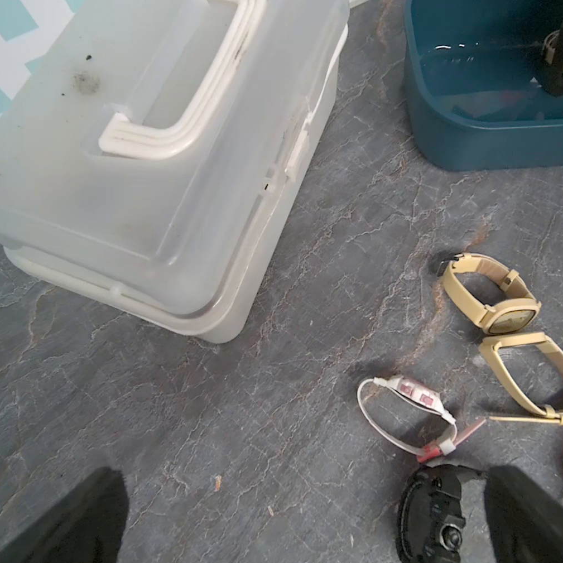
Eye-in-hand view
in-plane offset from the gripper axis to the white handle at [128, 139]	Left by 0.09 meters; up by 0.06 meters.
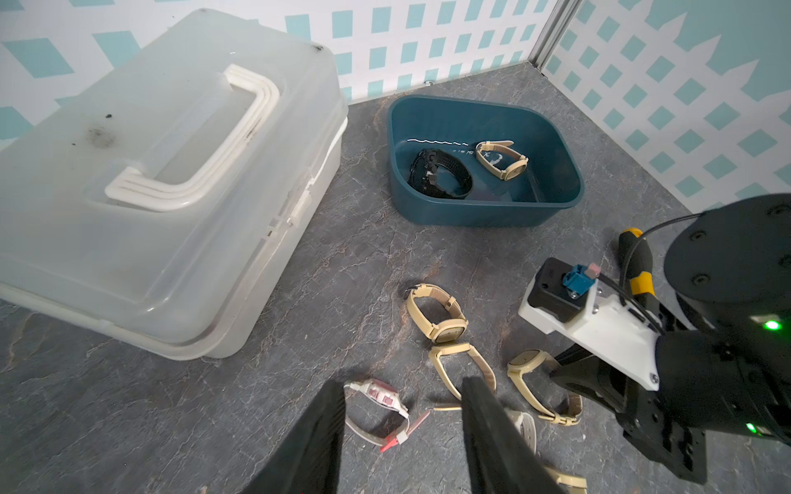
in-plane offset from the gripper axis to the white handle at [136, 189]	Left by 0.16 meters; up by 0.04 meters.
